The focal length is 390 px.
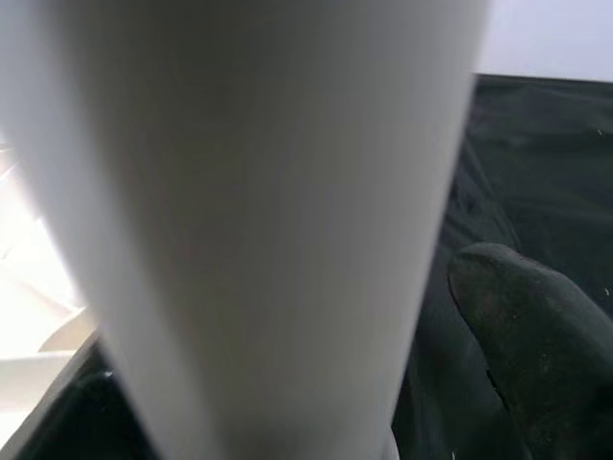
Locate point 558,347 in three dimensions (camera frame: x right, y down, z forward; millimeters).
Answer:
(42, 20, 64)

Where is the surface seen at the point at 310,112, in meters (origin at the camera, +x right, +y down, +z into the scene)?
(0.001, -0.019, 0.065)

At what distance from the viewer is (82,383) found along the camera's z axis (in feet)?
0.19

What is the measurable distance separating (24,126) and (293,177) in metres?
0.07

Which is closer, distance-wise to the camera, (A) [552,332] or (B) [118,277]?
(A) [552,332]

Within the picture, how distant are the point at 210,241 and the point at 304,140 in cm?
2.2

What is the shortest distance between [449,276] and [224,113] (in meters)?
0.08

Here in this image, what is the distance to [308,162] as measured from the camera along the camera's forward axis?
68mm

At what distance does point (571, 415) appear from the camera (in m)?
0.06

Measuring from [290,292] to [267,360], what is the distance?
11 millimetres

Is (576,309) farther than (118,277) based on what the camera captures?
No

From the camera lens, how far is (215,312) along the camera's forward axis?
6.3cm

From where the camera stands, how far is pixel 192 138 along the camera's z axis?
56mm

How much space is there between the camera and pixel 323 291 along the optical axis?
7.7 centimetres

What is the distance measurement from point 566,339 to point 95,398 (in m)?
0.07

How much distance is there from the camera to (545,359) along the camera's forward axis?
6.5 cm

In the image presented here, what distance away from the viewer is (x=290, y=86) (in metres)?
0.06

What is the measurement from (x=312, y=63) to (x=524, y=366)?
62 millimetres

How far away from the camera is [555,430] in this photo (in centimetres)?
6.3

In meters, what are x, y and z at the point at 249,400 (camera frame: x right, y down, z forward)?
(-0.009, 0.027, 0.061)
